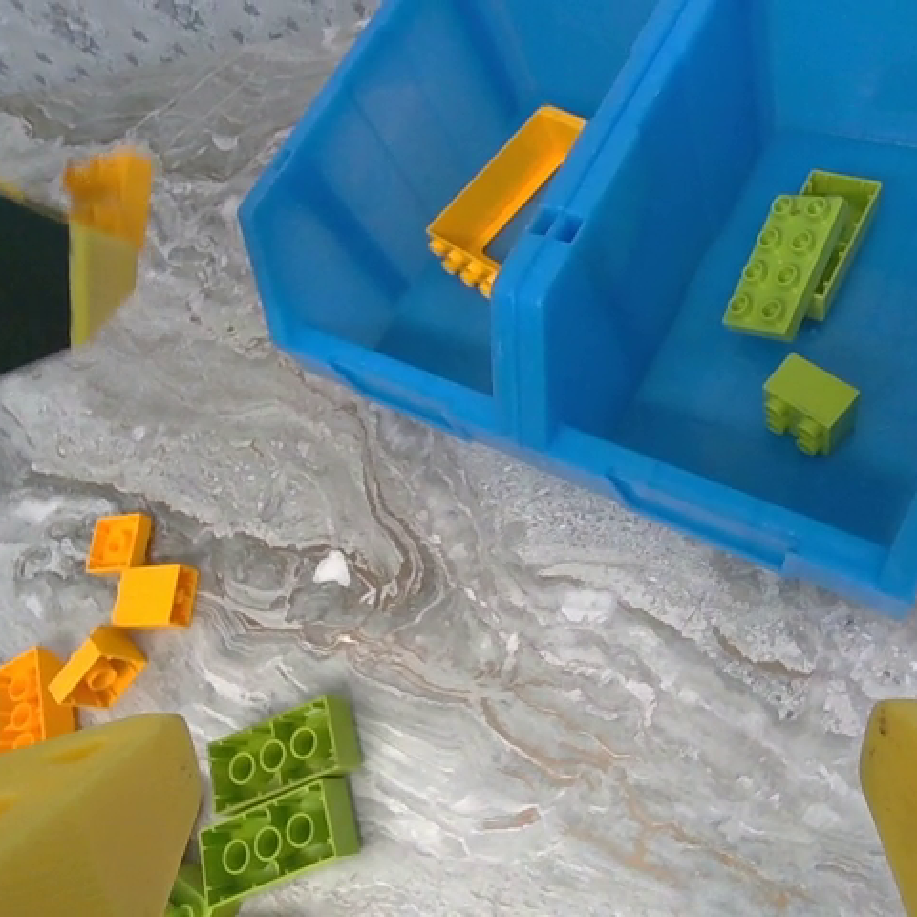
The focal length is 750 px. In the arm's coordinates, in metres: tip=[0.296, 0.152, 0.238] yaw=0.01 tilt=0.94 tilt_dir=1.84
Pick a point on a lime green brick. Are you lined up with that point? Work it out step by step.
Lime green brick: pixel (809, 402)
Spot straight below the gripper: (722, 794)
Gap right in the picture: about 0.055 m
Gap up in the picture: about 0.138 m
Picture right, in the arm's axes = (cos(yaw), sin(yaw)) = (cos(0.01), sin(0.01)) = (1.000, 0.010)
Picture up, in the arm's axes = (-sin(yaw), cos(yaw)) = (-0.010, 1.000)
Move = gap right * picture right + gap up * picture up = 0.055 * (1.000, 0.010) + 0.138 * (-0.010, 1.000) = (0.054, 0.139) m
Target = tip + move = (0.296, 0.152) + (0.054, 0.139) = (0.350, 0.291) m
Length of the move = sqrt(0.054^2 + 0.139^2) = 0.149 m
Lined up (within 0.02 m)? 0.149 >= 0.02, so no
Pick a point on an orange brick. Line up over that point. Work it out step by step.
Orange brick: pixel (27, 717)
Spot straight below the gripper: (722, 794)
Gap right in the picture: about -0.343 m
Gap up in the picture: about 0.042 m
Picture right, in the arm's axes = (cos(yaw), sin(yaw)) = (cos(0.01), sin(0.01)) = (1.000, 0.010)
Picture up, in the arm's axes = (-sin(yaw), cos(yaw)) = (-0.010, 1.000)
Move = gap right * picture right + gap up * picture up = -0.343 * (1.000, 0.010) + 0.042 * (-0.010, 1.000) = (-0.343, 0.039) m
Target = tip + move = (0.296, 0.152) + (-0.343, 0.039) = (-0.047, 0.191) m
Length of the move = sqrt((-0.343)^2 + 0.039^2) = 0.345 m
Lined up before moving (within 0.02 m)? 0.345 >= 0.02, so no
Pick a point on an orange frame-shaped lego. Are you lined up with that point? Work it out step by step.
Orange frame-shaped lego: pixel (528, 161)
Spot straight below the gripper: (722, 794)
Gap right in the picture: about -0.061 m
Gap up in the picture: about 0.321 m
Picture right, in the arm's axes = (cos(yaw), sin(yaw)) = (cos(0.01), sin(0.01)) = (1.000, 0.010)
Picture up, in the arm's axes = (-sin(yaw), cos(yaw)) = (-0.010, 1.000)
Move = gap right * picture right + gap up * picture up = -0.061 * (1.000, 0.010) + 0.321 * (-0.010, 1.000) = (-0.064, 0.320) m
Target = tip + move = (0.296, 0.152) + (-0.064, 0.320) = (0.232, 0.472) m
Length of the move = sqrt((-0.064)^2 + 0.320^2) = 0.326 m
Lined up (within 0.02 m)? 0.326 >= 0.02, so no
